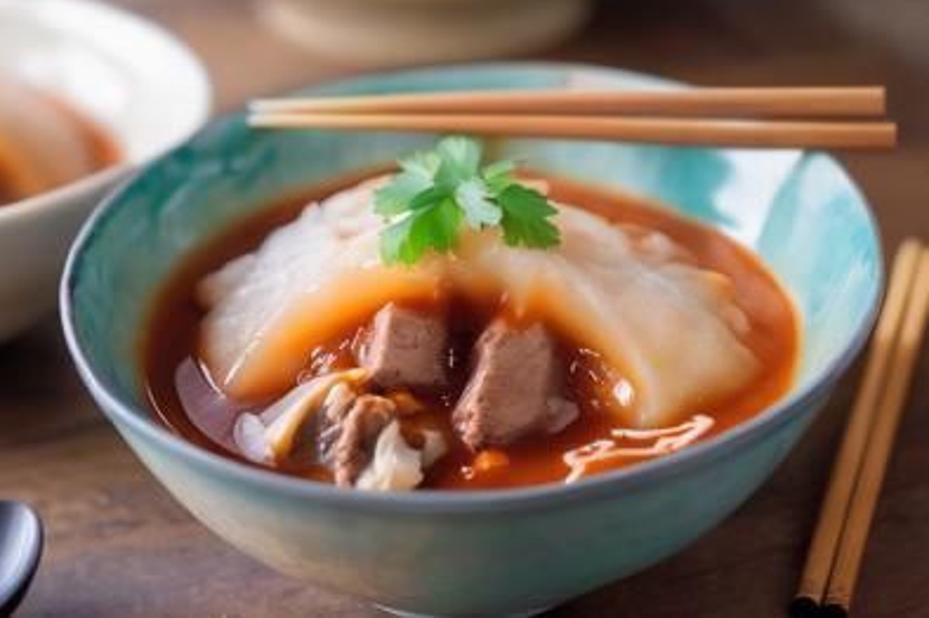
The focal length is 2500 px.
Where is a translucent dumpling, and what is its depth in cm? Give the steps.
Pixel: (555, 286)
Edges: (201, 286), (743, 319)
Size in pixels = sqrt((743 - 201)^2 + (319 - 286)^2) = 543 px
Physical size ≈ 10.6 cm
Depth = focal length * physical size / size in pixels = 2500 * 10.6 / 543 = 48.8 cm
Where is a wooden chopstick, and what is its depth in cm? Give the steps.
Pixel: (607, 130)
Edges: (248, 116), (894, 135)
Size in pixels = sqrt((894 - 248)^2 + (135 - 116)^2) = 646 px
Physical size ≈ 13.6 cm
Depth = focal length * physical size / size in pixels = 2500 * 13.6 / 646 = 52.6 cm
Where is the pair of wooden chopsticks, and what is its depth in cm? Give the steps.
Pixel: (611, 116)
Edges: (253, 112), (894, 126)
Size in pixels = sqrt((894 - 253)^2 + (126 - 112)^2) = 641 px
Physical size ≈ 13.7 cm
Depth = focal length * physical size / size in pixels = 2500 * 13.7 / 641 = 53.4 cm
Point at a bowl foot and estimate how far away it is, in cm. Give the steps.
Pixel: (427, 27)
Edges: (269, 27), (585, 22)
Size in pixels = sqrt((585 - 269)^2 + (27 - 22)^2) = 316 px
Physical size ≈ 8.9 cm
Depth = focal length * physical size / size in pixels = 2500 * 8.9 / 316 = 70.4 cm
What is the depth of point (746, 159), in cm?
53.7
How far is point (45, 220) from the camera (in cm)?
53.7
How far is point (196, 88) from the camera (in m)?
0.60
